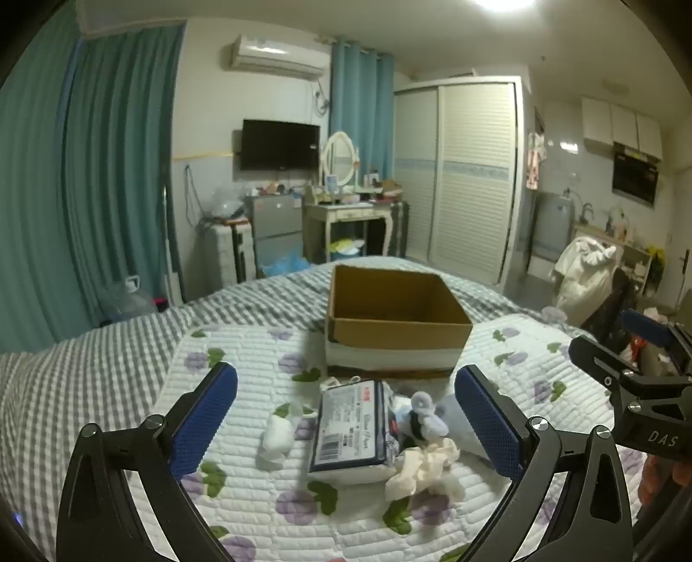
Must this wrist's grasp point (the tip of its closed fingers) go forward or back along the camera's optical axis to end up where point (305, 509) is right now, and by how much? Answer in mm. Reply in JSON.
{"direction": "forward", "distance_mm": 77}

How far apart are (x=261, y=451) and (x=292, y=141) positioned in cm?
228.2

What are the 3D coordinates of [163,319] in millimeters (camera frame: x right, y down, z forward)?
(-366, 58, 454)

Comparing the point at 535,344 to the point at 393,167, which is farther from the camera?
the point at 393,167

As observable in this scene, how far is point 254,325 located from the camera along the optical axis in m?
0.472

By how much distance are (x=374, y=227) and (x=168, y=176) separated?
1973 millimetres

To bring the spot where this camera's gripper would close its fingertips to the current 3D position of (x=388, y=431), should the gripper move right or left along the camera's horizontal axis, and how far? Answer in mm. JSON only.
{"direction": "right", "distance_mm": 46}

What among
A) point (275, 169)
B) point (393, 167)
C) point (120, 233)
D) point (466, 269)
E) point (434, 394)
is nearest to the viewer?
point (434, 394)

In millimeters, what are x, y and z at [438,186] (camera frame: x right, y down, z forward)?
(947, -1042, 2391)

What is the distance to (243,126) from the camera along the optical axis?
1662 millimetres

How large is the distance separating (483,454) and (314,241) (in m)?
2.181

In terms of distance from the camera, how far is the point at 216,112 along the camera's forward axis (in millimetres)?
1561

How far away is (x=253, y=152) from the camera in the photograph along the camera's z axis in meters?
1.817

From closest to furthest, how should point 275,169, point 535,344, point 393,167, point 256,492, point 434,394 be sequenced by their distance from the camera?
1. point 256,492
2. point 434,394
3. point 535,344
4. point 275,169
5. point 393,167

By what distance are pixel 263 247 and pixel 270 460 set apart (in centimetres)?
172.5

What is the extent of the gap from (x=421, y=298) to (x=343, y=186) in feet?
6.995

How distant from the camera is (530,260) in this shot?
9.012 feet

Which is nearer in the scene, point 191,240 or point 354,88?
point 191,240

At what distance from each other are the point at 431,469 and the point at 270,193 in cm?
193.4

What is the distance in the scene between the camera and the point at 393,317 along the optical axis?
55.9 centimetres

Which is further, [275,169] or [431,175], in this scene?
[431,175]

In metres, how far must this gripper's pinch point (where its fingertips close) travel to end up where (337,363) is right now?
0.263

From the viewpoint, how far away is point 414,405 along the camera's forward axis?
0.919ft

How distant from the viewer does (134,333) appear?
39.4cm

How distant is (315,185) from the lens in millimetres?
2279

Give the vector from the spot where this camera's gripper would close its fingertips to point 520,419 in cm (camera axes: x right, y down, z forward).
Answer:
(5.7, 0.6, -6.6)

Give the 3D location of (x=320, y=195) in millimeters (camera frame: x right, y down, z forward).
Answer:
(-195, -824, 2191)
